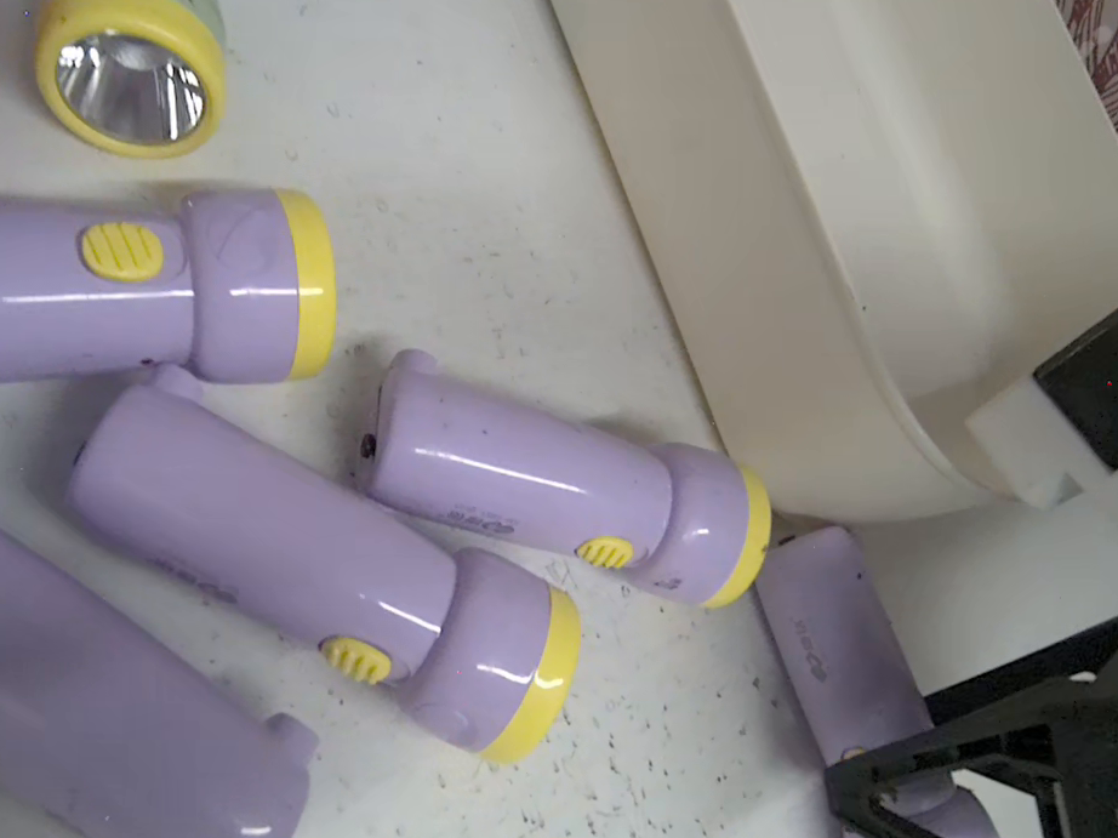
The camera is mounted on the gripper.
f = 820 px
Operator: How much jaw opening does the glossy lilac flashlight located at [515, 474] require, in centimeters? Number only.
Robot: 3.4
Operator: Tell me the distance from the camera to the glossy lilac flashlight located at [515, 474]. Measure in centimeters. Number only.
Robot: 21.8
